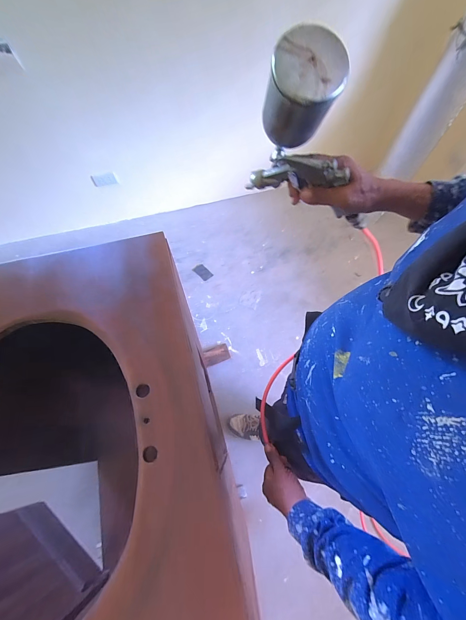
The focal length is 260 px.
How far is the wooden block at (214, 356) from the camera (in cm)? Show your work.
Opposite edges: (202, 359), (229, 350)
Real span ≈ 15.6 cm
Apparent span = sqrt((229 - 202)^2 + (359 - 350)^2) = 28 px
Depth = focal length * real span / apparent span = 260 * 15.6 / 28 = 144.9 cm
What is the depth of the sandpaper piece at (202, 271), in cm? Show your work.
Opposite edges: (195, 265), (209, 278)
Real span ≈ 12.6 cm
Apparent span = sqrt((209 - 195)^2 + (278 - 265)^2) = 19 px
Depth = focal length * real span / apparent span = 260 * 12.6 / 19 = 172.4 cm
